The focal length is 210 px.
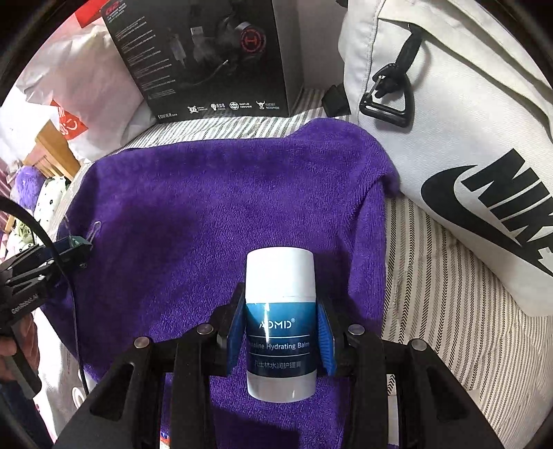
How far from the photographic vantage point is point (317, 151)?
13.9 cm

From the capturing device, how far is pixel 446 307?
0.366ft

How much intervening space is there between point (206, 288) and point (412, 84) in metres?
0.18

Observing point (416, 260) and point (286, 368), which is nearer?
point (286, 368)

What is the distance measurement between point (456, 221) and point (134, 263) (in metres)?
0.25

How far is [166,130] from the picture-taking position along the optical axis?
0.25 meters

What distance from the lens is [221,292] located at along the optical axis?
13.5cm

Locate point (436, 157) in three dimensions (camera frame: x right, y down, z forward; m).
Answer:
(0.092, -0.046, 0.095)

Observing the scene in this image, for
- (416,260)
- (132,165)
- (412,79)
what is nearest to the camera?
(412,79)

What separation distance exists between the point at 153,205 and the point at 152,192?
0.02 m

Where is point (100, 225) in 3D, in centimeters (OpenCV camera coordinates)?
(-21.1, -1.2, 18.2)

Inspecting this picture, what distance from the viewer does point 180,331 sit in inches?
4.93

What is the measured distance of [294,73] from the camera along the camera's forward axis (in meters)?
0.20

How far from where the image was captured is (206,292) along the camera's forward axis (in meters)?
0.14

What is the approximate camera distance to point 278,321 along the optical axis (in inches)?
3.38

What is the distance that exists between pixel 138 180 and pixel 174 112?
122 mm

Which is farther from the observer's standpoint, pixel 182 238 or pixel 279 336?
pixel 182 238

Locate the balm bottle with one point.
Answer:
(281, 323)
